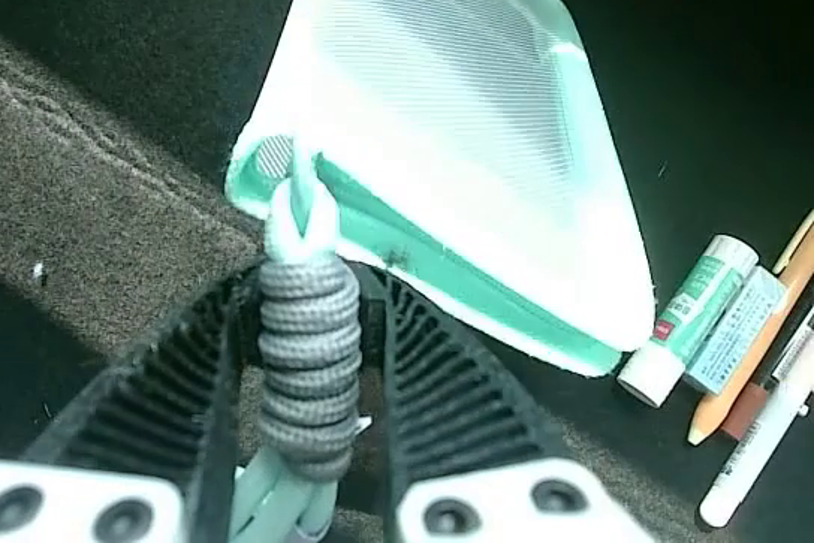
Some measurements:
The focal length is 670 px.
Operator: Give your best guess for how wide the glue stick at (656, 367) is. A rough figure will do.
Robot: 2 centimetres
Operator: Can u tell how long the glue stick at (656, 367) is
A rough figure will do.
Robot: 9 centimetres
Operator: need distance the orange plastic pen at (702, 422) to the glue stick at (656, 367)
A rough figure will do.
Robot: 3 centimetres
